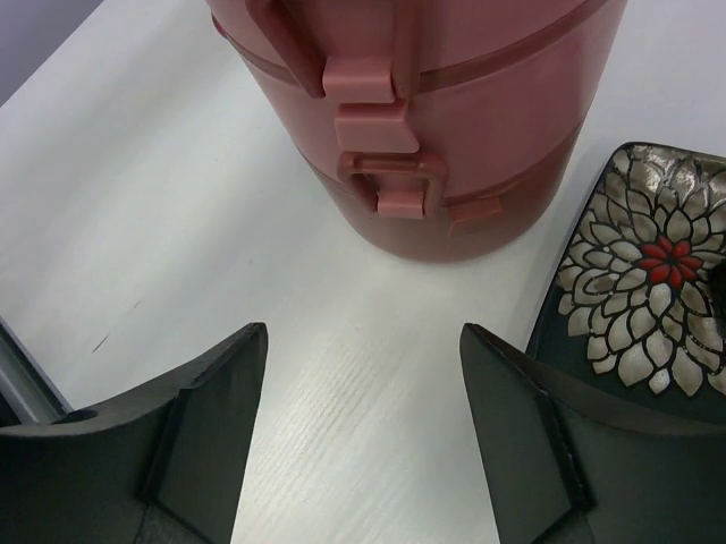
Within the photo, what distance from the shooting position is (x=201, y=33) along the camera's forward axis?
0.391 m

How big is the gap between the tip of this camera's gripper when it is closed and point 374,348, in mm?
117

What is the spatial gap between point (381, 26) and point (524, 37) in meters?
0.039

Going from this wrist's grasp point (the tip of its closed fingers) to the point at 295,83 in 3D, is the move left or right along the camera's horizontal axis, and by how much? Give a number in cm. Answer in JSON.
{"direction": "left", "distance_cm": 2.0}

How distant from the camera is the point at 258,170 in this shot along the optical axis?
1.072ft

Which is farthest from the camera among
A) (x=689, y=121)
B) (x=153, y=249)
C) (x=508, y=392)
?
(x=153, y=249)

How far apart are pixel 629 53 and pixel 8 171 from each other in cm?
50.7

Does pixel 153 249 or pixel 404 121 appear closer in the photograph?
pixel 404 121

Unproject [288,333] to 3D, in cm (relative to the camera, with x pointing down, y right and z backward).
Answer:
(3.6, -4.9, -27.9)

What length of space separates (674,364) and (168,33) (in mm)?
465

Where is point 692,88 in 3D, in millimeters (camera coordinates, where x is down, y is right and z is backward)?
(-115, 199, -269)

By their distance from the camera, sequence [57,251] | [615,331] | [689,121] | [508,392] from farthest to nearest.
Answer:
[57,251]
[689,121]
[615,331]
[508,392]

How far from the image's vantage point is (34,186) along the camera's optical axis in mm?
379

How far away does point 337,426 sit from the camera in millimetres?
253

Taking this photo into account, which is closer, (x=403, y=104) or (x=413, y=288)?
(x=403, y=104)

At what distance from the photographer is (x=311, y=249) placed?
0.295 m

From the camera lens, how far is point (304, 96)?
0.446 ft

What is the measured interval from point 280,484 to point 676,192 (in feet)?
0.888

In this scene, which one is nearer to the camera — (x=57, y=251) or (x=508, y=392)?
(x=508, y=392)

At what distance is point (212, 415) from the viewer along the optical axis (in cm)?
10.1

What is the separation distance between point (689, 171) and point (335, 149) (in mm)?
197

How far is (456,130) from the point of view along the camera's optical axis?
0.141m

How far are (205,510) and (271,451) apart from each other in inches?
6.70

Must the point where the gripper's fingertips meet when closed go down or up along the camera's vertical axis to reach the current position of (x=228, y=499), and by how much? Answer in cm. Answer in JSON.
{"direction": "down", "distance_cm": 3.7}

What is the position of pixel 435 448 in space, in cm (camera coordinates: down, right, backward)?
(9.2, 3.6, -23.8)

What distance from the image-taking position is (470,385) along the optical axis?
0.467ft

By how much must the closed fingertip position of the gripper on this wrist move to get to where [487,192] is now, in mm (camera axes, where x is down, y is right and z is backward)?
(-54, 51, -33)
